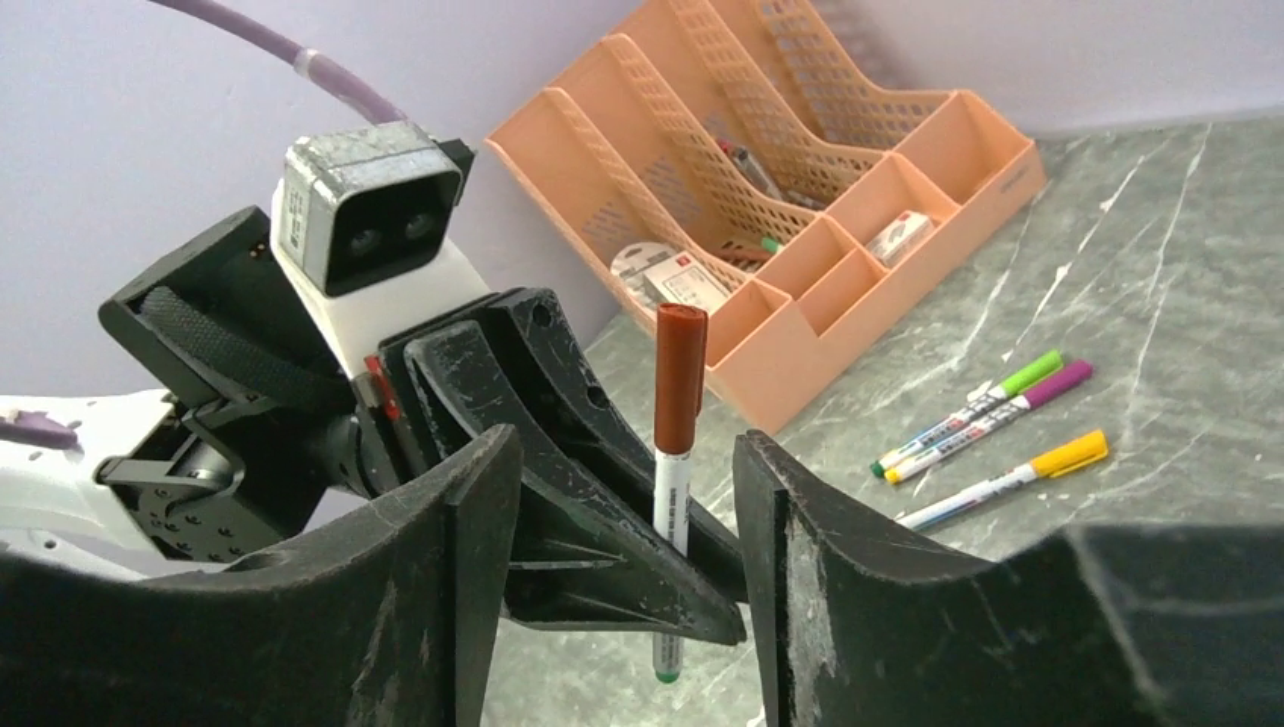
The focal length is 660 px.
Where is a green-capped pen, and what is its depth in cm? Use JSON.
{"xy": [1045, 367], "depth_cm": 42.1}
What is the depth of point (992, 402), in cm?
43.0
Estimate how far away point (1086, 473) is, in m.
0.369
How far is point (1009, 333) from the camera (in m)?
0.469
